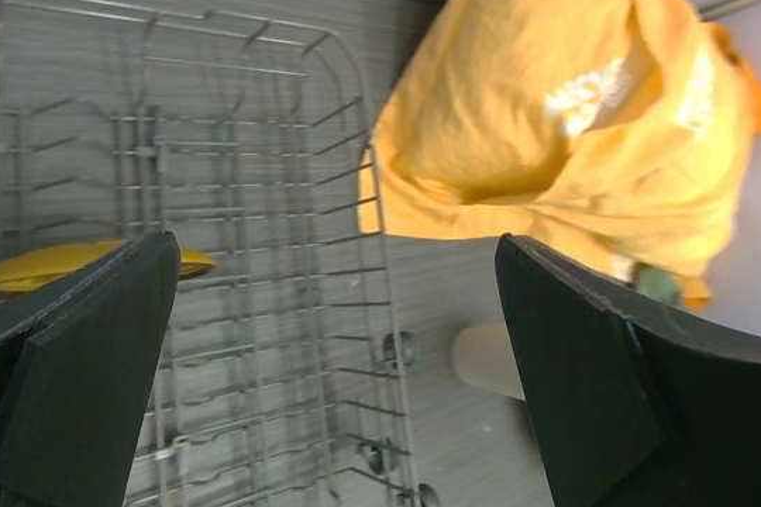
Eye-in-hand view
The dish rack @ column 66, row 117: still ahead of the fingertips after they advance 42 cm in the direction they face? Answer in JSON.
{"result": false}
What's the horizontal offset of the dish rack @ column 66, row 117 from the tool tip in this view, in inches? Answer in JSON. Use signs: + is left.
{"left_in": 8.4}
